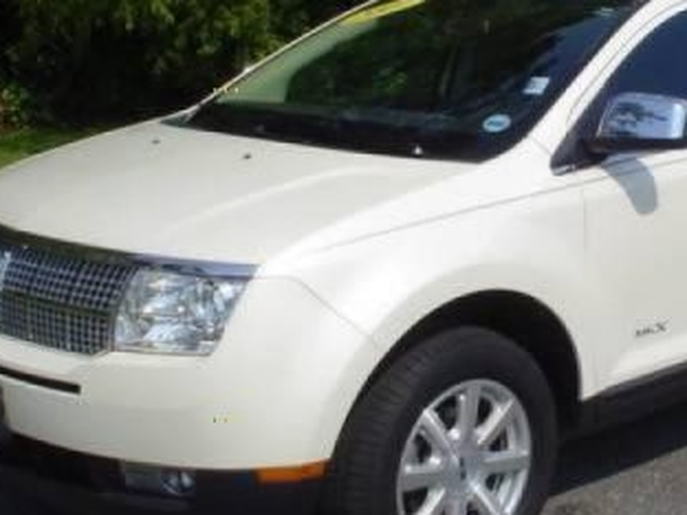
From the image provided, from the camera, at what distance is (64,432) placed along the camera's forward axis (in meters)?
3.78

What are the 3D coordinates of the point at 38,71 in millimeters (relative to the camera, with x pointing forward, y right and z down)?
(15879, -3371, -2074)

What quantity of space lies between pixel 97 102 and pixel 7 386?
12.3 m

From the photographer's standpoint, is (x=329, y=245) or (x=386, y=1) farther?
(x=386, y=1)

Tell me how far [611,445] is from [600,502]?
56 cm

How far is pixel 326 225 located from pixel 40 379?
861 mm

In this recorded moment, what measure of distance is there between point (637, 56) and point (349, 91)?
1019mm

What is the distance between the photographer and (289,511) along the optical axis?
3675mm

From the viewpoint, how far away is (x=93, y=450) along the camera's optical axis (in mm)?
3748

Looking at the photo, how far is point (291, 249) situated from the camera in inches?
144

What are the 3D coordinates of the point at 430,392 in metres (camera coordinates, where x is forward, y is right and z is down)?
(3.84, 0.24, 0.37)

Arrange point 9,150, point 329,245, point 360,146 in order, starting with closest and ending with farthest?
point 329,245 → point 360,146 → point 9,150

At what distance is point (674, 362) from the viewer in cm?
457

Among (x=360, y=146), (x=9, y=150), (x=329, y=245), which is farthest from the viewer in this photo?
(x=9, y=150)

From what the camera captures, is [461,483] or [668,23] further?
[668,23]

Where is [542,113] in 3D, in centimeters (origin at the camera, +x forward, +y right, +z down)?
(432, 62, -45)

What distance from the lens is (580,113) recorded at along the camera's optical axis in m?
4.35

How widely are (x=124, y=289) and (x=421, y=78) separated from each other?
60.5 inches

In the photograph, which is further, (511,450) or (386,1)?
(386,1)

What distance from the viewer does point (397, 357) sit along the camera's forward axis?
3.83 meters

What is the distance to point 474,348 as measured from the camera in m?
3.93

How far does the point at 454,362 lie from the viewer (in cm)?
387

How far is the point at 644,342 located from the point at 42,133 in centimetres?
1178
